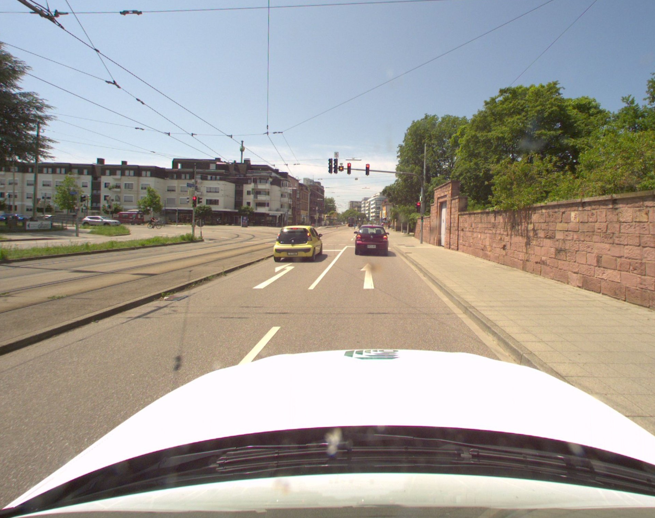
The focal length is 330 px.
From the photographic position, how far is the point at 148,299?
721 centimetres

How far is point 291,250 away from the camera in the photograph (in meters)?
13.5

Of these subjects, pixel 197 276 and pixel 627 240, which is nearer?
pixel 627 240

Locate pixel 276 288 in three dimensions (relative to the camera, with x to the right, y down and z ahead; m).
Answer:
(-1.14, 0.66, 8.23)

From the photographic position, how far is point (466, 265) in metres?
10.6

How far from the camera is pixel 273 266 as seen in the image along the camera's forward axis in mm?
12399

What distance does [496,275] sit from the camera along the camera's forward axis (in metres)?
8.62

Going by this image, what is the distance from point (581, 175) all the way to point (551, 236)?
301 cm

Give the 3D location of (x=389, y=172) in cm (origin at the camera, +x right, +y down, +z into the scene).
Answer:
(484, -649, 2442)

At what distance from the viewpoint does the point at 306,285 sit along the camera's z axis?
339 inches

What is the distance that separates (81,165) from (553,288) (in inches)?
3700

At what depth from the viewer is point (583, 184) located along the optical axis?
850 centimetres

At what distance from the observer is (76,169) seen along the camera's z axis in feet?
256

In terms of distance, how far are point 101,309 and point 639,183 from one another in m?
11.3

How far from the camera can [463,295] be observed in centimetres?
641

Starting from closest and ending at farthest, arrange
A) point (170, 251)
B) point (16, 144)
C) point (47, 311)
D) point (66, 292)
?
1. point (47, 311)
2. point (66, 292)
3. point (170, 251)
4. point (16, 144)

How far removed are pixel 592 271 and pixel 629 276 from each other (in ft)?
3.29

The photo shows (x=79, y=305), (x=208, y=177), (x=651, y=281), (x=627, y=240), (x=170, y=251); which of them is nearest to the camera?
(x=651, y=281)

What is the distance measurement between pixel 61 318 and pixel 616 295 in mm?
9415

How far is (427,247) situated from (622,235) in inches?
583

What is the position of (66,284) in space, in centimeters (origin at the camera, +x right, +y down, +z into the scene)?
(-596, 51, 864)

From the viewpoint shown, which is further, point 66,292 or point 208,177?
point 208,177

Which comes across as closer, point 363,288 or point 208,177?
point 363,288
